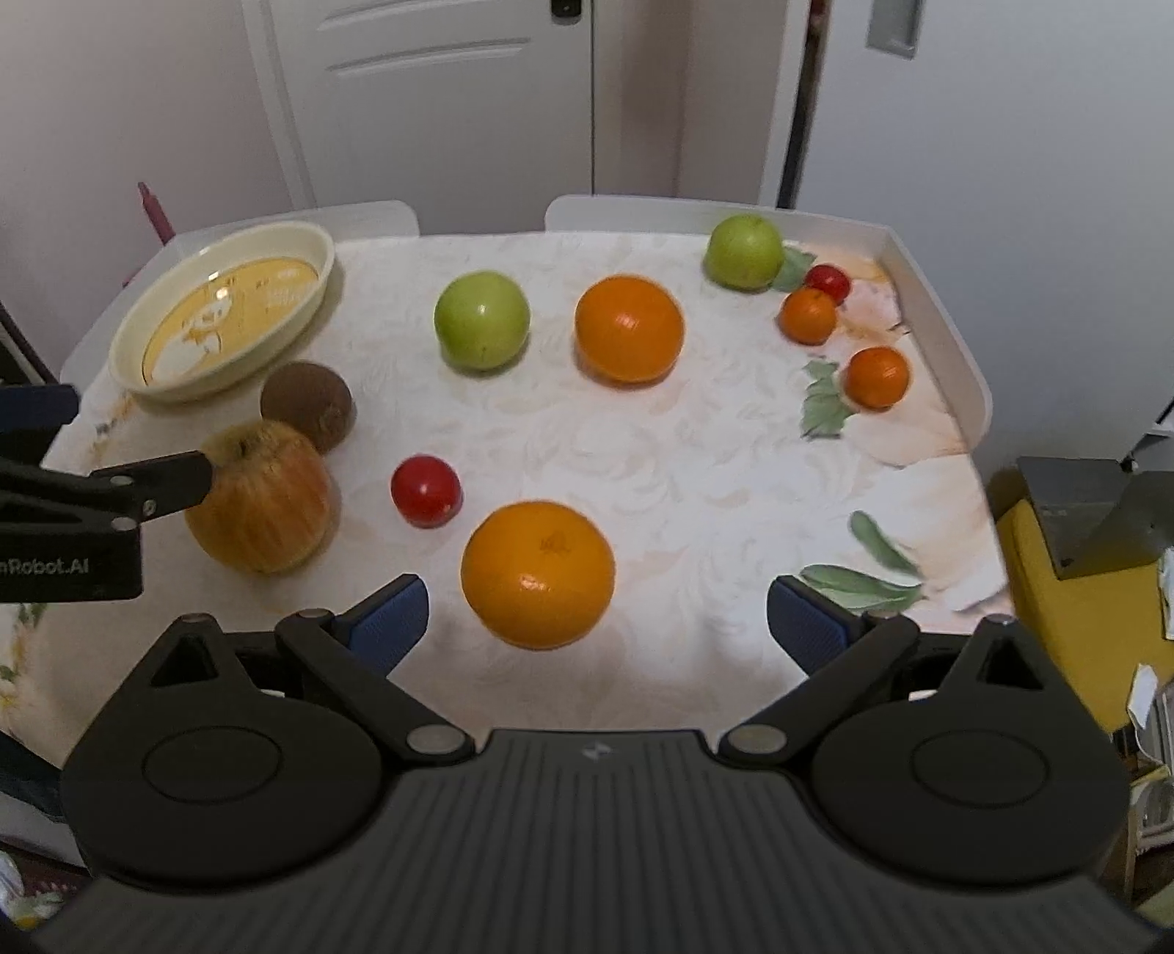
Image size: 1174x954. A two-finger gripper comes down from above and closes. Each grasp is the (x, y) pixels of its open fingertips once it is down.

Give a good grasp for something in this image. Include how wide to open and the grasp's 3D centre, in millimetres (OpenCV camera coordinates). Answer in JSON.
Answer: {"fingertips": [[443, 605], [638, 567]], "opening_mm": 81, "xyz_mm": [-21, 54, 215]}

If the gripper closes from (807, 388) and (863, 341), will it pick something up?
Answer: No

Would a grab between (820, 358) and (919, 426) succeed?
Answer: Yes

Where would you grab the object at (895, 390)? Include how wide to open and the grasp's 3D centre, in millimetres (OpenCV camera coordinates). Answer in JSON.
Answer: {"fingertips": [[846, 358], [900, 418]], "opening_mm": 52, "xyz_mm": [167, -40, 295]}

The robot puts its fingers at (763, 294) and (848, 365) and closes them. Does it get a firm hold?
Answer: No

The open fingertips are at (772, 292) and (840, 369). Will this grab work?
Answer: No

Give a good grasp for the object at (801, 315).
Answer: [[765, 327], [845, 325]]

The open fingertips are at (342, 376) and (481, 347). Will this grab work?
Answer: No

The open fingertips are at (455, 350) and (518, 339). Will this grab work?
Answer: No

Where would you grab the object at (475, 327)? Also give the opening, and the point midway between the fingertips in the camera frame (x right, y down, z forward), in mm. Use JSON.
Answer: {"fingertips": [[415, 344], [552, 317]], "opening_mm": 82, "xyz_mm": [-63, -71, 306]}

